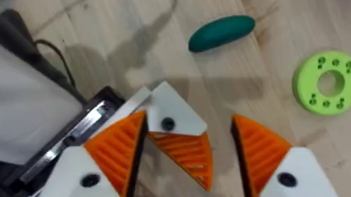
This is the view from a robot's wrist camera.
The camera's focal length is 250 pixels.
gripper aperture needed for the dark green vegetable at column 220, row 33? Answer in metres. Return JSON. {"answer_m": 0.034}
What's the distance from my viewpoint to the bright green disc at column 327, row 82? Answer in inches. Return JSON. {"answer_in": 14.0}
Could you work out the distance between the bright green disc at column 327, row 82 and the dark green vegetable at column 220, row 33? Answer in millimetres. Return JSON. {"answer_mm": 170}
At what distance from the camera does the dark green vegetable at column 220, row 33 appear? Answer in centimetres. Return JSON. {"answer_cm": 32.3}
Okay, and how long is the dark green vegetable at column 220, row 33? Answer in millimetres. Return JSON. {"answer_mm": 91}
